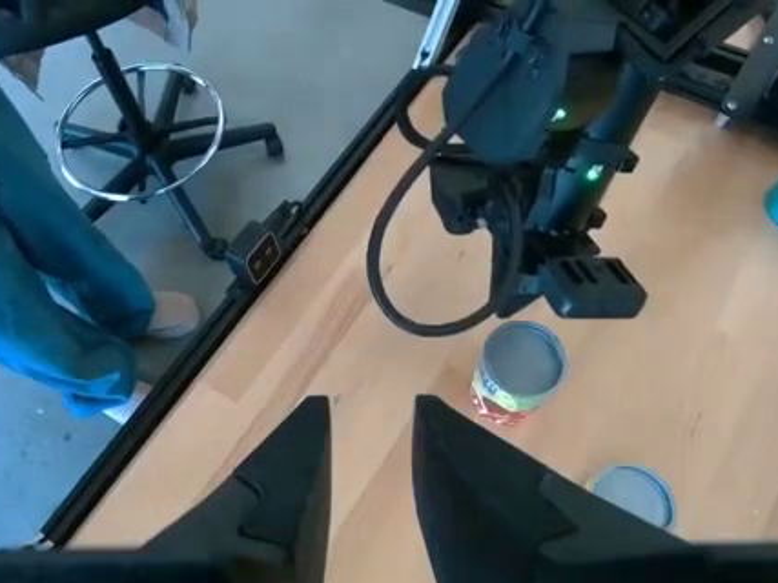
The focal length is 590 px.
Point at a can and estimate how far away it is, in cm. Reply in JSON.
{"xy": [520, 370], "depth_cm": 43.1}
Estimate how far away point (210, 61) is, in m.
1.851
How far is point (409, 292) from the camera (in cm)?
58.4
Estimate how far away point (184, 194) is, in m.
1.559
